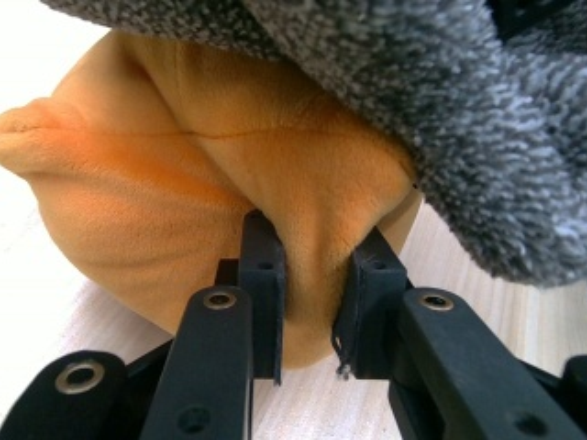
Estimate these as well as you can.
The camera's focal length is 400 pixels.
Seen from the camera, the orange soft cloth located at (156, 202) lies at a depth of 94 mm.
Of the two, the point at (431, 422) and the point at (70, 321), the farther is the point at (70, 321).
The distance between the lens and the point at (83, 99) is 93 mm.
